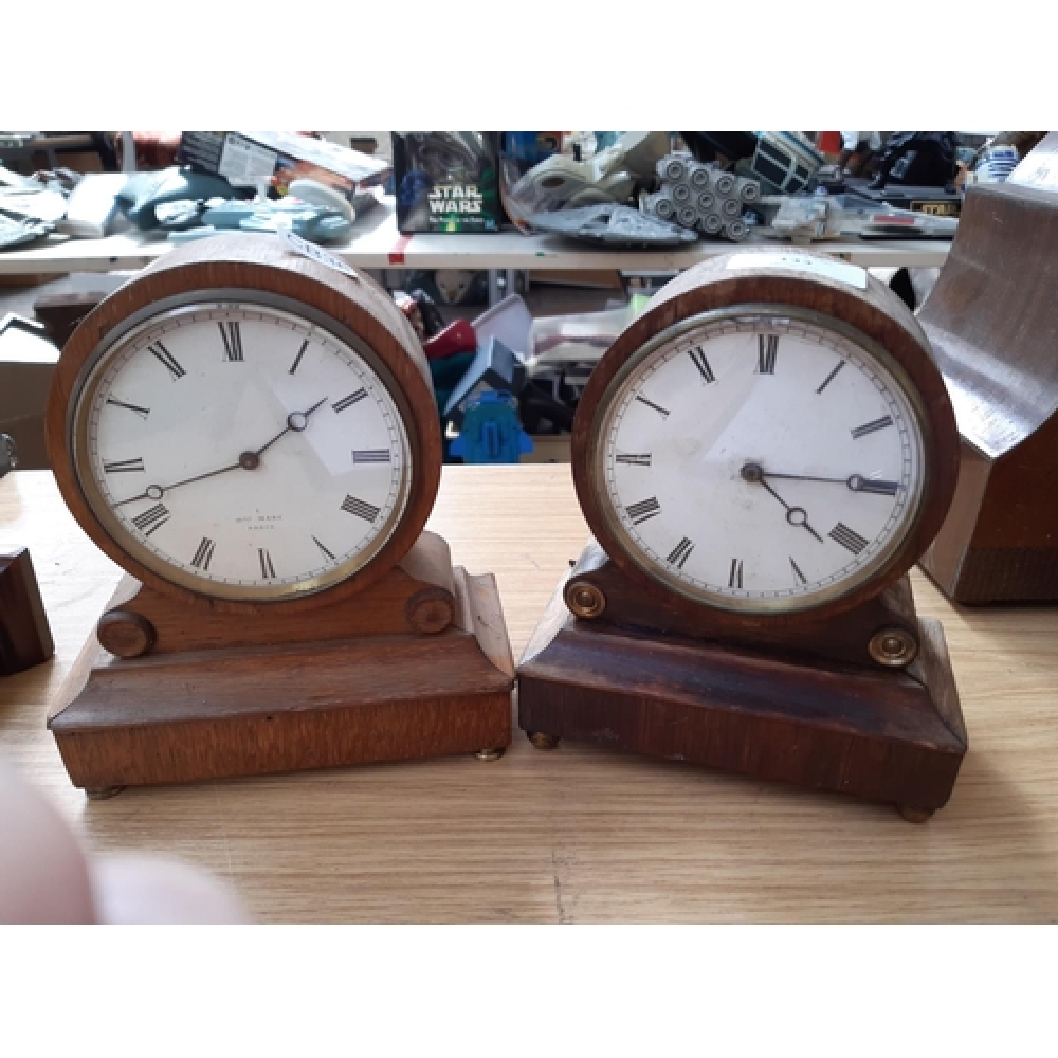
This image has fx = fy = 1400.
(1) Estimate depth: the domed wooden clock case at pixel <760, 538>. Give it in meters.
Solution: About 0.584 m
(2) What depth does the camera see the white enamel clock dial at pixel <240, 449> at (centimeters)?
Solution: About 57.6 cm
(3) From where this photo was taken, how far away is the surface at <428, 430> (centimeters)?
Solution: About 57.8 cm
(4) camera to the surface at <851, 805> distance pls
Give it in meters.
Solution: About 0.594 m
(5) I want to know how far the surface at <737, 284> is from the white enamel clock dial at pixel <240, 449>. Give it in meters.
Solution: About 0.212 m
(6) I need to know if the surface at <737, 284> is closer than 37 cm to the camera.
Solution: No
